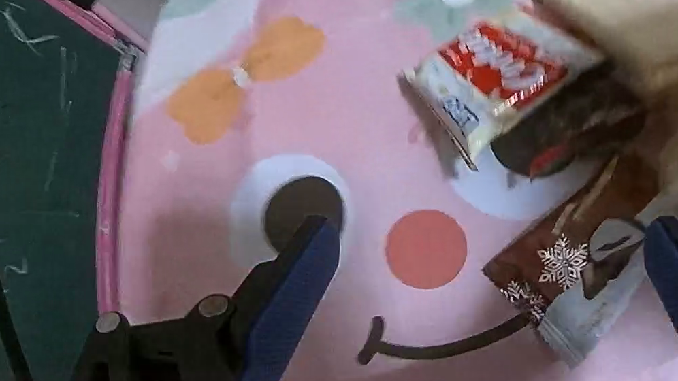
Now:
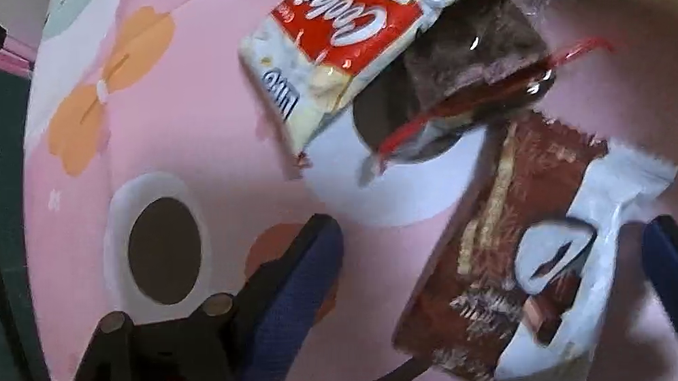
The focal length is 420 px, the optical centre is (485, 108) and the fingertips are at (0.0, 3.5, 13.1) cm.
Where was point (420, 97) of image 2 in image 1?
[554, 129]
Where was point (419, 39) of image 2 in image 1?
[561, 91]
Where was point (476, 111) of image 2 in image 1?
[596, 141]
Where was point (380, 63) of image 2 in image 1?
[537, 104]
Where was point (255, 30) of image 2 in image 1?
[423, 63]
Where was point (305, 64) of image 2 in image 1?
[482, 98]
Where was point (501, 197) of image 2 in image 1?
[596, 193]
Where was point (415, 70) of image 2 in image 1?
[553, 110]
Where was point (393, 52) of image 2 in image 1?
[546, 98]
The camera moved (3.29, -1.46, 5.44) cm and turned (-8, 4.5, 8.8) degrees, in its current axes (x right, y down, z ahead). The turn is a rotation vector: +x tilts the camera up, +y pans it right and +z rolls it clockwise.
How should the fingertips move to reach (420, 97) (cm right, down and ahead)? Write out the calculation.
Same point in image 1: (554, 129)
Lens distortion: small
Without the rotation = (554, 129) rotated by (8, -4.5, -8.8) degrees = (519, 62)
Shift in x = 519 - 420 = 99 px
Pixels from centre = 519 - 485 = 34 px
Depth = (focal length × move right - pixels from centre × move ahead) / shift = (420 × 3.29 - 34 × 5.44) / 99 = (1381.8 - 184.96) / 99 = 1196.84 / 99 = 12.1 cm
Right of the camera = (x - centre x) × depth / focal length = (420 - 485) × 12.1 / 420 = -1.9 cm
Down from the camera = (y - centre y) × depth / focal length = (97 - 108) × 12.1 / 420 = -0.3 cm
From the fingertips = (right, down, depth) - fingertips = (-1.9, -0.3, 12.1) - (0.0, 3.5, 13.1) = (-1.9, -3.8, -1.0) cm
Between the fingers? no
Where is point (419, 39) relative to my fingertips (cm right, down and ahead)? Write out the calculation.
Same point in image 1: (561, 91)
Lens distortion: small
Without the rotation = (561, 91) rotated by (8, -4.5, -8.8) degrees = (520, 23)
Shift in x = 520 - 419 = 101 px
Pixels from centre = 520 - 485 = 35 px
Depth = (focal length × move right - pixels from centre × move ahead) / shift = (420 × 3.29 - 35 × 5.44) / 101 = (1381.8 - 190.4) / 101 = 1191.4 / 101 = 11.8 cm
Right of the camera = (x - centre x) × depth / focal length = (419 - 485) × 11.8 / 420 = -1.9 cm
Down from the camera = (y - centre y) × depth / focal length = (39 - 108) × 11.8 / 420 = -1.9 cm
From the fingertips = (right, down, depth) - fingertips = (-1.9, -1.9, 11.8) - (0.0, 3.5, 13.1) = (-1.9, -5.4, -1.3) cm
Between the fingers? no
